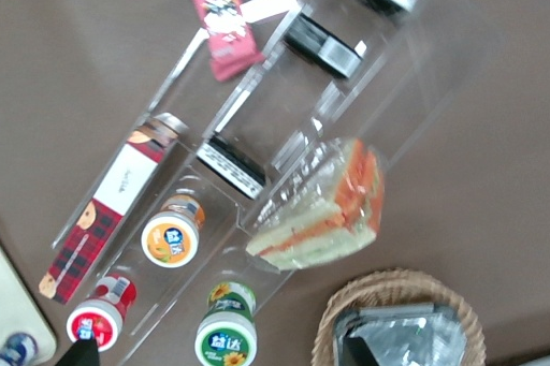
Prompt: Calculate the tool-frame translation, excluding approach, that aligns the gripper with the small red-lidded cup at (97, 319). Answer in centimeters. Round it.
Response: Left 15 centimeters and down 11 centimeters

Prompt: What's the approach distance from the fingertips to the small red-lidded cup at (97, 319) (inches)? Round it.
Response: 10 inches

